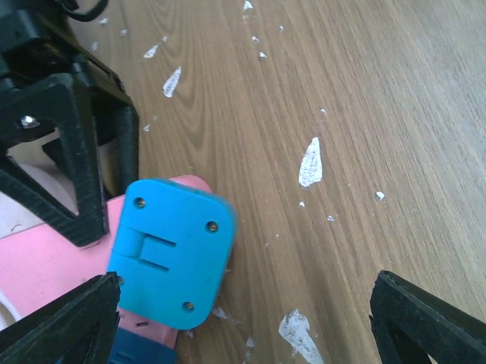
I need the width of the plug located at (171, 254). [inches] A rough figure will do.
roughly 2 in

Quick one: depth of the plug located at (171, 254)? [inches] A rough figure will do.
roughly 5 in

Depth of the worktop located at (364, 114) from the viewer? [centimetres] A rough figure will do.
roughly 16 cm

